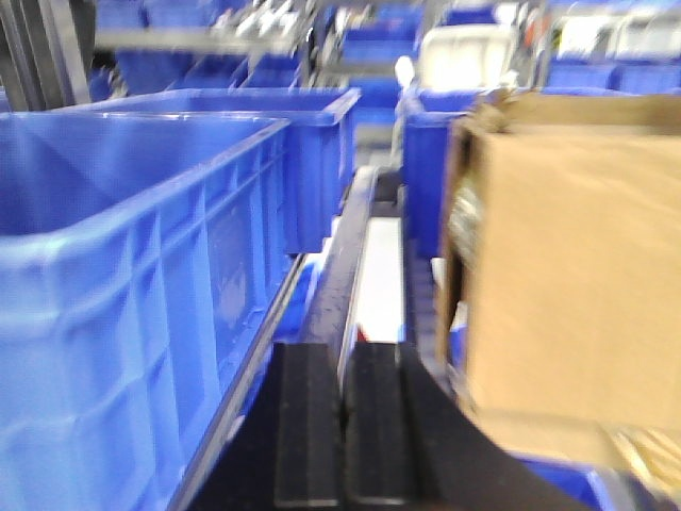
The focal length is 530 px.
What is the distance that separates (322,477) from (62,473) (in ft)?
0.617

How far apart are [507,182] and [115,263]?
0.179 meters

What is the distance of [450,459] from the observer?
0.075m

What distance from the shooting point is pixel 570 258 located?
261mm

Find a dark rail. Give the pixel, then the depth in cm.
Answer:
(356, 256), 56.0 cm

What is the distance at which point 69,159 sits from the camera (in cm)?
59.1

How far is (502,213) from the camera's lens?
10.25 inches

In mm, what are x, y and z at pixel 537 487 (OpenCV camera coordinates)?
(26, 32, 69)

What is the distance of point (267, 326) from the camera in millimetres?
465

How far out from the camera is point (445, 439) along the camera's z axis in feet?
0.263

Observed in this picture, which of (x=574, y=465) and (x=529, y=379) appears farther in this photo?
(x=574, y=465)

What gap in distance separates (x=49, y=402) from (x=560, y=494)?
7.60 inches

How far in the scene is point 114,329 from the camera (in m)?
0.219

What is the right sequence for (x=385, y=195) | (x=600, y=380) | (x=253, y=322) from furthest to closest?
(x=385, y=195)
(x=253, y=322)
(x=600, y=380)

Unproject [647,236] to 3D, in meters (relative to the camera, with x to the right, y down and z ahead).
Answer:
(0.144, -0.001, 0.251)

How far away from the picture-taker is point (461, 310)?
319mm

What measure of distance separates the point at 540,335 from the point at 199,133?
427 mm

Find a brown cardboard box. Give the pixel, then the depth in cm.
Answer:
[576,256], 26.0 cm

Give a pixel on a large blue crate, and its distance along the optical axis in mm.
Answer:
[138,277], 229 mm

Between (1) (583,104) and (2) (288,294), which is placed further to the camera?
(2) (288,294)
